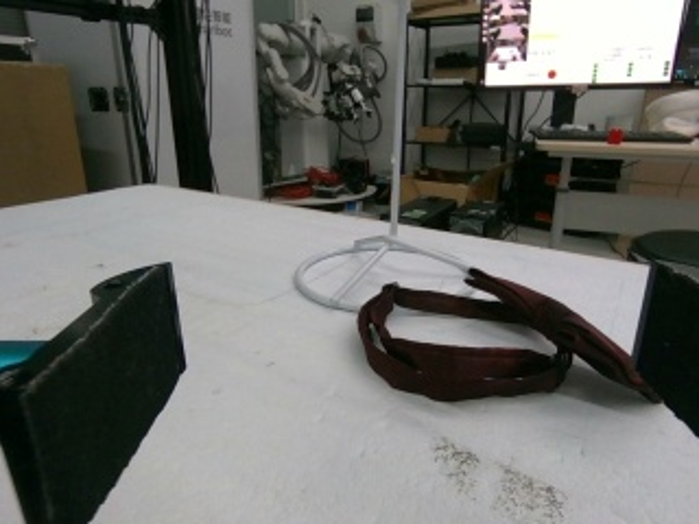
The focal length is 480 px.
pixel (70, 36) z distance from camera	2.07 m
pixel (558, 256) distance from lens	0.41 m
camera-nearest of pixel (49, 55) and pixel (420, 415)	pixel (420, 415)
